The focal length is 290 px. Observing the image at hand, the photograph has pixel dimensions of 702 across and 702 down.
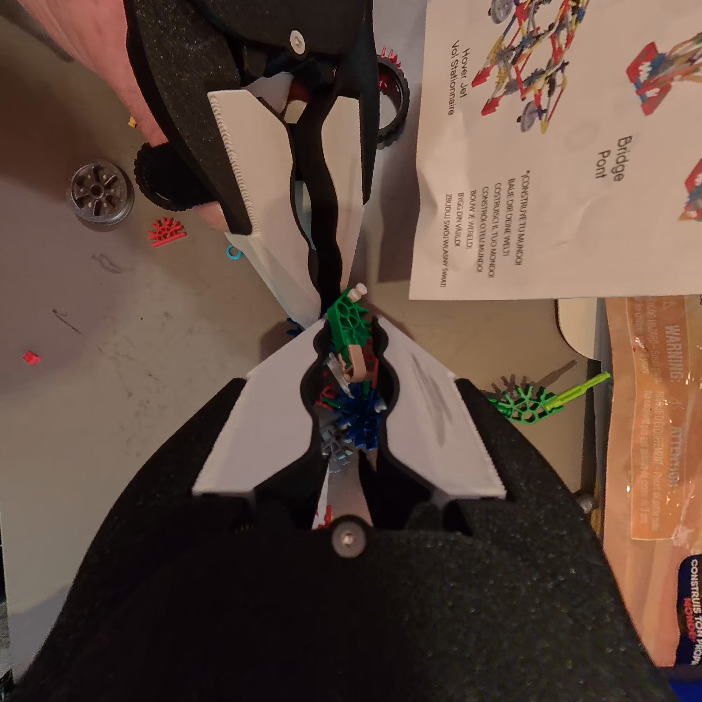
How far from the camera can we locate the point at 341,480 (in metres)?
0.195

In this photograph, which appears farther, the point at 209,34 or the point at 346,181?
the point at 346,181

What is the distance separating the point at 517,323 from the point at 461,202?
120mm

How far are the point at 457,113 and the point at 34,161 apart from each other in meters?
0.258

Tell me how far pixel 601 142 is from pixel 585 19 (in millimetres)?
31

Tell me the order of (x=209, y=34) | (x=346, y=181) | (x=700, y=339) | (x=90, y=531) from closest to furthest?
(x=209, y=34) → (x=346, y=181) → (x=700, y=339) → (x=90, y=531)

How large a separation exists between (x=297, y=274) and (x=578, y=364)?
18.3 centimetres

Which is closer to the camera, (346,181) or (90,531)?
(346,181)

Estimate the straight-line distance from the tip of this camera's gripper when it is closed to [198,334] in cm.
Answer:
10.8

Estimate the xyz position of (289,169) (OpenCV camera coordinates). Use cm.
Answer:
(-2.3, -6.8, 11.0)

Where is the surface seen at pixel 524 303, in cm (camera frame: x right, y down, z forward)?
(11.0, -3.0, 18.7)

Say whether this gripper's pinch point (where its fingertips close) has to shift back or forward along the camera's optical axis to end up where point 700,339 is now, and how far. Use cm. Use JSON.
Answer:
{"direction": "forward", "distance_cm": 1.9}

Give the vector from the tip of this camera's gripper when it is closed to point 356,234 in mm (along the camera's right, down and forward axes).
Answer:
(2, -42, -9)

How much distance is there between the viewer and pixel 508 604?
0.145 ft

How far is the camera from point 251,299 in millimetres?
191

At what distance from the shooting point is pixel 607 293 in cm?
7.2

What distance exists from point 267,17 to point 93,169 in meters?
0.166

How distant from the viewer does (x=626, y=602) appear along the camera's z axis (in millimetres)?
172

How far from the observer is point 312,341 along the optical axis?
0.113m

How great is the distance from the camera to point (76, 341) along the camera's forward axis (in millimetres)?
194

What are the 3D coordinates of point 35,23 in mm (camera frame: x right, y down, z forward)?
(-196, -203, 183)

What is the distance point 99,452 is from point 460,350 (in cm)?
24.8

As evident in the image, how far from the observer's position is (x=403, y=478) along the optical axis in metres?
0.069

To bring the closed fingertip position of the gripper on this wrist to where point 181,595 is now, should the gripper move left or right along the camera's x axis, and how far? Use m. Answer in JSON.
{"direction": "left", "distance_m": 0.026}

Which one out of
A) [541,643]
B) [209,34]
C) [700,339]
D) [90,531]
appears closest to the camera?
[541,643]

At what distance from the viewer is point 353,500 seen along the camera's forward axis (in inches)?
7.71

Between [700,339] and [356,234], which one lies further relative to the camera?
[700,339]
